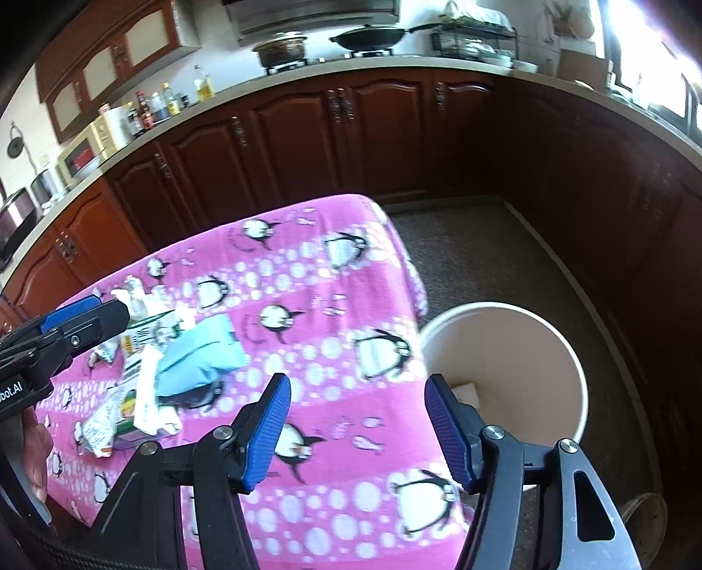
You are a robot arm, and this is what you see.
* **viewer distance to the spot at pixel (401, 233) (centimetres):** 123.7
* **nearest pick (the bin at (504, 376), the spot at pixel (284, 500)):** spot at pixel (284, 500)
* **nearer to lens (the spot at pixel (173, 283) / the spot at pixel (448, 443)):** spot at pixel (448, 443)
